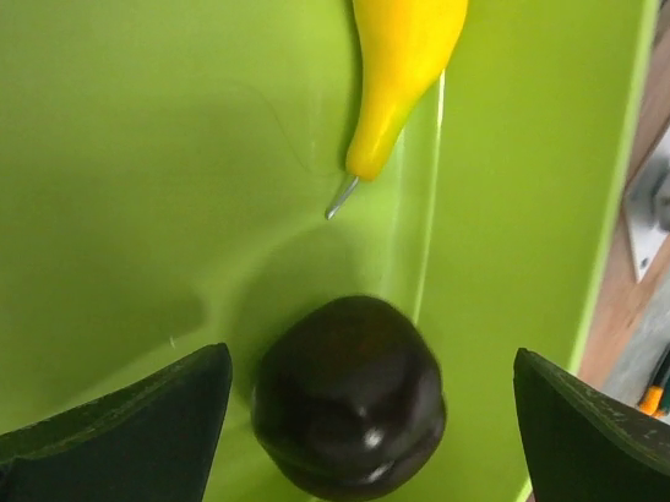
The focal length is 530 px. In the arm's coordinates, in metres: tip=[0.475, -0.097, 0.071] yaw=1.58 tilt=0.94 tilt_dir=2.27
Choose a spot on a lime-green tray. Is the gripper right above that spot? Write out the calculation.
Lime-green tray: at (110, 134)
Spot straight below the gripper: (346, 347)
Offset right in the image ≈ -0.044 m
Offset up in the image ≈ 0.060 m
Image right, in the arm's axes = (cos(yaw), sin(yaw)) = (cos(1.58), sin(1.58)) = (-0.009, 1.000)
Image up, in the arm's axes = (-sin(yaw), cos(yaw)) = (-1.000, -0.009)
Move = offset right · image right + offset up · image up = -0.044 · (-0.009, 1.000) + 0.060 · (-1.000, -0.009) = (-0.060, -0.045) m
Target = tip + move = (0.475, -0.097) + (-0.060, -0.045) = (0.415, -0.142) m
Length of the move = √((-0.060)² + (-0.045)²) = 0.075 m
Lined up (within 0.02 m)? 0.075 ≥ 0.02, so no
